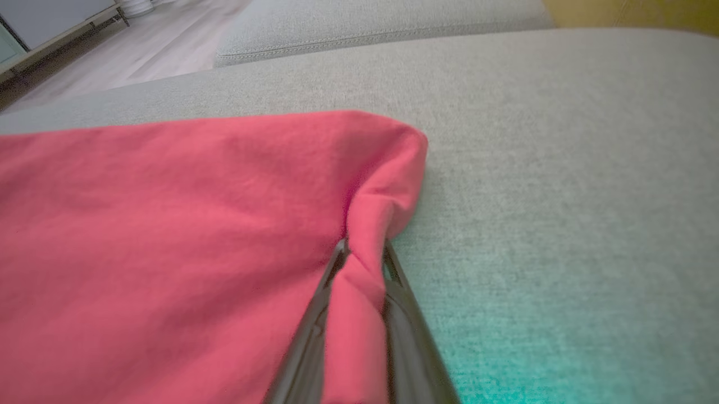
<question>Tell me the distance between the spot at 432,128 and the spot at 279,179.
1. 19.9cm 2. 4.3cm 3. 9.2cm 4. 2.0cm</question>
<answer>3</answer>
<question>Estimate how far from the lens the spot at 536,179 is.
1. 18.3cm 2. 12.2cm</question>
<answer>2</answer>
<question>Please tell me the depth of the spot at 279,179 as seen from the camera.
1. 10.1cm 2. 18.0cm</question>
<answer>1</answer>
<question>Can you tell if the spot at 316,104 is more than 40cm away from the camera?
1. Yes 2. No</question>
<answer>2</answer>
